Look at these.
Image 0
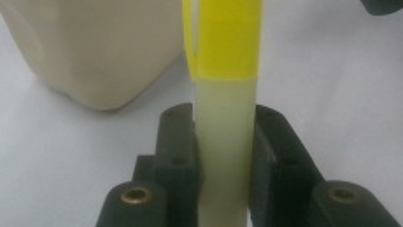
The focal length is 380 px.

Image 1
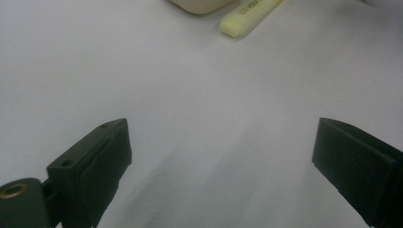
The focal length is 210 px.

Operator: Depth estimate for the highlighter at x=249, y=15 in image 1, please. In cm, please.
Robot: 20.4
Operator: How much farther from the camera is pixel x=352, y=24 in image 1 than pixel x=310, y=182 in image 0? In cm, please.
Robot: 14.8
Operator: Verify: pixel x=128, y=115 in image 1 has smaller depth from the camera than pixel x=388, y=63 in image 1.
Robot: Yes
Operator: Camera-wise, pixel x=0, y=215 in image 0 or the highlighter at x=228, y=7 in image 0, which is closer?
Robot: highlighter at x=228, y=7 in image 0
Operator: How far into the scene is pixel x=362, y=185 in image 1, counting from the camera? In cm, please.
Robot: 6.8
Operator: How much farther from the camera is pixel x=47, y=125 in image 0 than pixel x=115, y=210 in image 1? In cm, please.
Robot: 10.1
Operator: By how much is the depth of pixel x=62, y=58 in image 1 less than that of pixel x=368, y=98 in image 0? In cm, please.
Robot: 4.5
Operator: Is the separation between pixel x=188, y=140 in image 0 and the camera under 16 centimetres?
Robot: Yes
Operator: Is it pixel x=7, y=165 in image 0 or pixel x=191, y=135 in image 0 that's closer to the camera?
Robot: pixel x=191, y=135 in image 0
